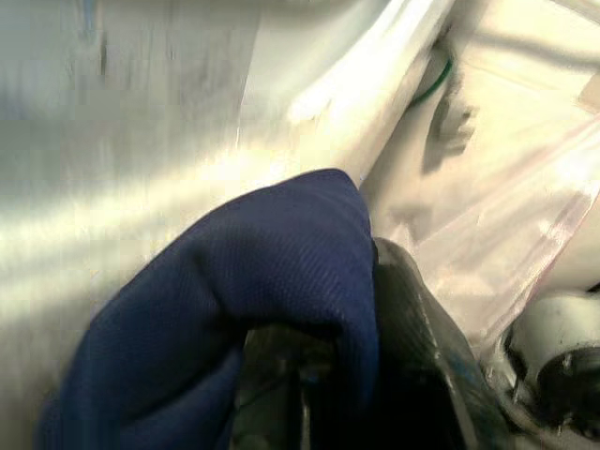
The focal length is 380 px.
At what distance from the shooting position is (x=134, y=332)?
75 millimetres

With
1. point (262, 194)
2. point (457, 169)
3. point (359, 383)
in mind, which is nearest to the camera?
point (359, 383)

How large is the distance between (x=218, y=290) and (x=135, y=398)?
0.106 ft

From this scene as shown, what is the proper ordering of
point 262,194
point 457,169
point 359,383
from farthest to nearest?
1. point 457,169
2. point 262,194
3. point 359,383

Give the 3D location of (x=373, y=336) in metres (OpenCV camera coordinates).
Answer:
(0.011, 0.017, 0.058)

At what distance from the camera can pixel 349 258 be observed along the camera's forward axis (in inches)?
2.53

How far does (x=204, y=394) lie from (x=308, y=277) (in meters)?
0.035

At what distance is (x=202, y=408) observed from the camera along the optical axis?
7.7cm

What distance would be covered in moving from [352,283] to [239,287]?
2.0cm

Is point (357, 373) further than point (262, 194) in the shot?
No

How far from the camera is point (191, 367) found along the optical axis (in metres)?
0.075

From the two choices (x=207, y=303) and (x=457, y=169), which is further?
(x=457, y=169)

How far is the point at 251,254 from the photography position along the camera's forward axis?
63 mm

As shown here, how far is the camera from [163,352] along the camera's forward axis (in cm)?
7.5

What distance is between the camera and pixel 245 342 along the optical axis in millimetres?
68

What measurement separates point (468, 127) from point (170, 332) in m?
0.372

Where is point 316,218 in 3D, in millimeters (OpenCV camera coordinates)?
(2, -1, 65)

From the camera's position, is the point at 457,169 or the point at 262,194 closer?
the point at 262,194

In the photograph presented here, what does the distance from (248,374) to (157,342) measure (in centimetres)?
2.4

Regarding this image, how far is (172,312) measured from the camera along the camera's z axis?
74mm

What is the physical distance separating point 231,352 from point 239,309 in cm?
1.0

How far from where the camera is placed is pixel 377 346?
58 mm

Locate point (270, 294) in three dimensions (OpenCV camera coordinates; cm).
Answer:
(-0.6, 1.2, 6.4)
